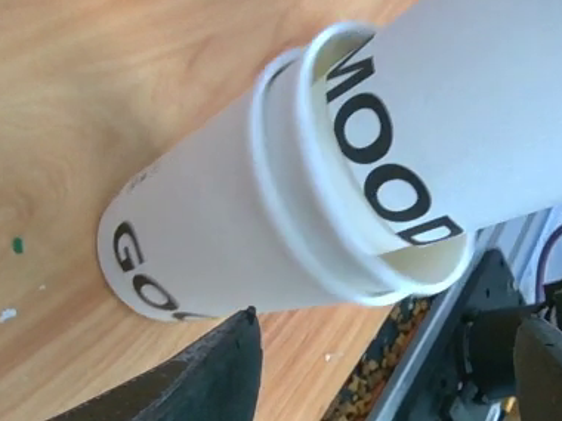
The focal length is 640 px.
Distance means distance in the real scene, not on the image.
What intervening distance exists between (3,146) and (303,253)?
12.8 centimetres

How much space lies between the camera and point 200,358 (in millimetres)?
113

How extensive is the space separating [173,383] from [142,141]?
206 millimetres

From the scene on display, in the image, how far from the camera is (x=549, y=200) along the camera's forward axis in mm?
169

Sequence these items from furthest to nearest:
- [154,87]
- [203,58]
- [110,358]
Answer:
[203,58], [154,87], [110,358]

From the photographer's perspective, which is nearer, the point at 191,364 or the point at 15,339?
the point at 191,364

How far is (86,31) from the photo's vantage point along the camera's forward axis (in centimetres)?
29.0

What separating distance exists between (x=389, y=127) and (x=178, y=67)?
172mm

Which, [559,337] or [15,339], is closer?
[559,337]

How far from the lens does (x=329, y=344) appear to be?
346mm

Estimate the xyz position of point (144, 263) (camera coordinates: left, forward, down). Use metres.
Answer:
(0.049, 0.246, 0.020)

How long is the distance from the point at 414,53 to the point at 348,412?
0.256 metres

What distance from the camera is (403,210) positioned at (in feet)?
0.591

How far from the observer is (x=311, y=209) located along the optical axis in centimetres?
18.3

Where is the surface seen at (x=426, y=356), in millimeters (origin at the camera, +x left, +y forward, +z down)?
(-96, 407, 96)

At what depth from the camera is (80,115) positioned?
27.8 cm

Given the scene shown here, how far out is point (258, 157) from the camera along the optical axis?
0.191 m

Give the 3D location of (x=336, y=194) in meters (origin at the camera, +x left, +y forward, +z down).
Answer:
(-0.016, 0.179, -0.004)

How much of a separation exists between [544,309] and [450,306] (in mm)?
75

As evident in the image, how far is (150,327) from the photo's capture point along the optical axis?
274mm

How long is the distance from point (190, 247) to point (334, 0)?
0.262 m

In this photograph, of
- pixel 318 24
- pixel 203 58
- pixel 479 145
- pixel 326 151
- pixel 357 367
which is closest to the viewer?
pixel 479 145

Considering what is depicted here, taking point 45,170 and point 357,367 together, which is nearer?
point 45,170
